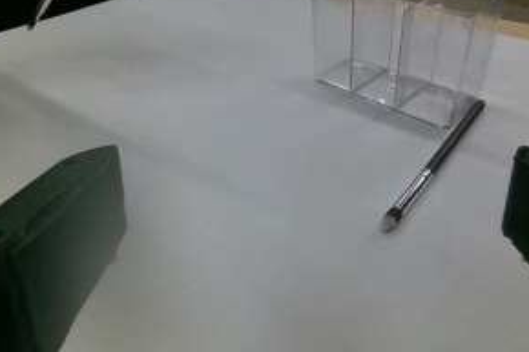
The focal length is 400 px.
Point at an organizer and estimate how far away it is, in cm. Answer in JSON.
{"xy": [407, 8], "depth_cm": 25.6}
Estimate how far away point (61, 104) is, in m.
0.353
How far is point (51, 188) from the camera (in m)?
0.069
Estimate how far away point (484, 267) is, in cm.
19.0
